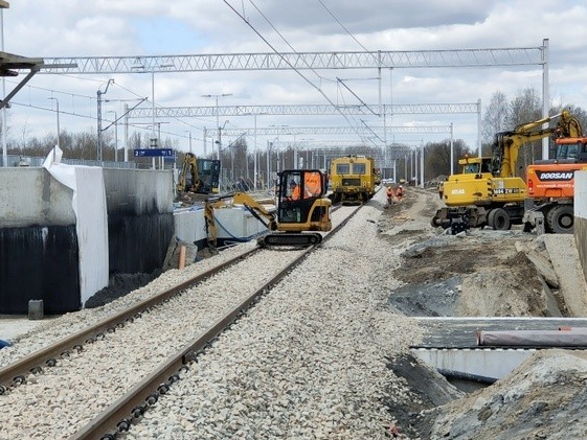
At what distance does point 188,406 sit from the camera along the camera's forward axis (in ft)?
26.7

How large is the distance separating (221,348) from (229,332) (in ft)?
3.80

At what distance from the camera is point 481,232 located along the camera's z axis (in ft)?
95.4

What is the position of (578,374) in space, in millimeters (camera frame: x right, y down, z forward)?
(2531, 1378, 8181)

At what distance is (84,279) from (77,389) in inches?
383

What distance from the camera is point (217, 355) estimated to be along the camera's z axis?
10418 millimetres

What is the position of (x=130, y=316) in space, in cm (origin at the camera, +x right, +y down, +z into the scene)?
(-249, 147, 1375)

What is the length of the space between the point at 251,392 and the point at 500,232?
837 inches

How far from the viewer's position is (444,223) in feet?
105

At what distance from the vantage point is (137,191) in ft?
75.9

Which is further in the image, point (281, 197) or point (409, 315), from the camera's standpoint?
point (281, 197)

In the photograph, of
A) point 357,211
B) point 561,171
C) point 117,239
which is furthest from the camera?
point 357,211

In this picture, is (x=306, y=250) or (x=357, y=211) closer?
(x=306, y=250)

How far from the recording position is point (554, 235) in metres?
22.3

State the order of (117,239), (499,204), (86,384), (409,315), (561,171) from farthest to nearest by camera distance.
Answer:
(499,204)
(561,171)
(117,239)
(409,315)
(86,384)

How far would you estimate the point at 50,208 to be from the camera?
18.2 meters

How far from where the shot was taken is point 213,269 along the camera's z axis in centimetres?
1995

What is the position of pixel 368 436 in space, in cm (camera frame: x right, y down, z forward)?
(72, 206, 867)

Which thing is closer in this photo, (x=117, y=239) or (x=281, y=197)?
(x=117, y=239)

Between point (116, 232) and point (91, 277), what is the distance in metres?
2.57

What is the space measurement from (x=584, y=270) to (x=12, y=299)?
39.0 feet

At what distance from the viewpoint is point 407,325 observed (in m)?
13.9

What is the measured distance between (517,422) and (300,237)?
19.3m
